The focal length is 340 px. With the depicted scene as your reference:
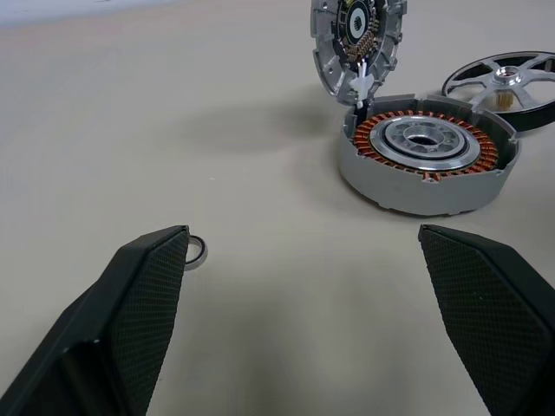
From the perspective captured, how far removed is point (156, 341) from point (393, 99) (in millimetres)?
202

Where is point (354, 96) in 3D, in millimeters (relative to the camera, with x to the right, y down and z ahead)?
(47, -66, 206)

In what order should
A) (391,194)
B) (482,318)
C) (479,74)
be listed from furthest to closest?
1. (479,74)
2. (391,194)
3. (482,318)

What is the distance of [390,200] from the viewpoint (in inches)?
6.86

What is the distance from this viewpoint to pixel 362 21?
20.1 cm

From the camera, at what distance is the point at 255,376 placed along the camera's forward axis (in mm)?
113

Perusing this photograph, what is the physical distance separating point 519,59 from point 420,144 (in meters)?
0.145

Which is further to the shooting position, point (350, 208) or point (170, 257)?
point (350, 208)

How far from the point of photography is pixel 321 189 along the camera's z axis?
7.82 inches

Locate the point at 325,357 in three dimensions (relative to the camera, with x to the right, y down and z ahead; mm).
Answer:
(17, 53, 118)

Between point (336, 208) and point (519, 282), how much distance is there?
12.2cm

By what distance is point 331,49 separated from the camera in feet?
0.604

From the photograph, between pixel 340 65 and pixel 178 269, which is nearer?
pixel 178 269

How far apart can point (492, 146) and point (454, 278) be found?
0.134m

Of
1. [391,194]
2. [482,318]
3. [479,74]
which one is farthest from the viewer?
[479,74]

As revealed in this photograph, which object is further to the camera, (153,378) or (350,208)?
(350,208)

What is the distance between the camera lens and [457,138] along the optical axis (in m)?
0.190

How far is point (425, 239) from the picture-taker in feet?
0.334

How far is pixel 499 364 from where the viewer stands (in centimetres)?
6.8

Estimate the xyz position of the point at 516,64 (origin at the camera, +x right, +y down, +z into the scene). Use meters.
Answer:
(0.181, -0.106, 0.255)

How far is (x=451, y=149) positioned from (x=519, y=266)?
0.127 m

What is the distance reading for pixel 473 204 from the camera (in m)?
0.170
